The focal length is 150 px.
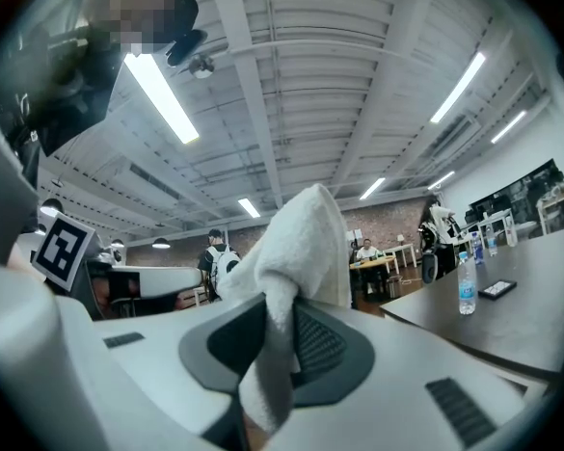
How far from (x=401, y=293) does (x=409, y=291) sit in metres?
0.17

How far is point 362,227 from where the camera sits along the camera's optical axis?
4.53 m

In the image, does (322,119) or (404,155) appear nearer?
(322,119)

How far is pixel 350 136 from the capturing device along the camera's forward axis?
7.476 ft

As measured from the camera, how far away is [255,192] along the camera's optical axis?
389.2 centimetres

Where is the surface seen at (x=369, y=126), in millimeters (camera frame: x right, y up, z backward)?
(1331, 1480, -1735)

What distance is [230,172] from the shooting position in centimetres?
285.7

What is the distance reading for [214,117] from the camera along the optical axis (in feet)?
5.08

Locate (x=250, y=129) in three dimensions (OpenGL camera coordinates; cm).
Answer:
(-47.3, 142.7, -189.2)

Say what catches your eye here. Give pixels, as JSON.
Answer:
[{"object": "cloth", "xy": [296, 254]}]

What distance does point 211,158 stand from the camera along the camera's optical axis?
7.592ft

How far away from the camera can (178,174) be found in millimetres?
2422

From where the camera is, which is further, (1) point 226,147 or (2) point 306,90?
(1) point 226,147

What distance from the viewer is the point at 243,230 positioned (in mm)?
4755

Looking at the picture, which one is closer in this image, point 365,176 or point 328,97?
point 328,97

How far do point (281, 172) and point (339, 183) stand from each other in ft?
4.94

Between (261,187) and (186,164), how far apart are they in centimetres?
189.7

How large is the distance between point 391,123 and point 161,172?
4.19m
